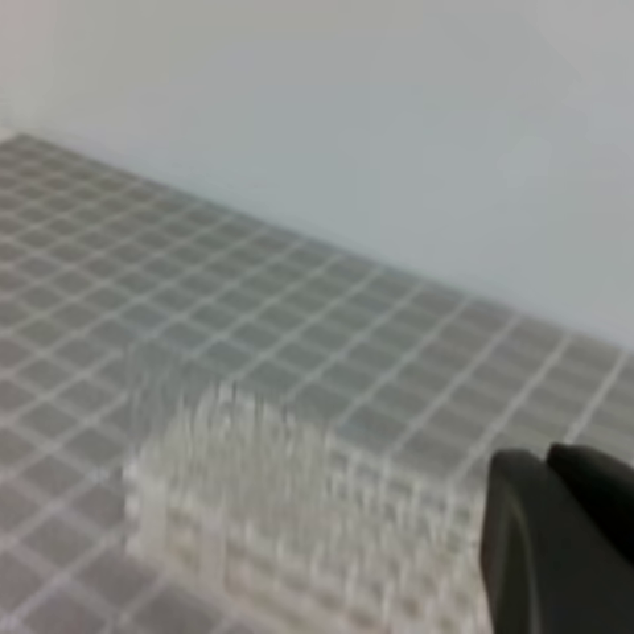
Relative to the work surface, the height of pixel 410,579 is 63 millimeters.
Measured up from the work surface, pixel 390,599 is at 63 millimeters.
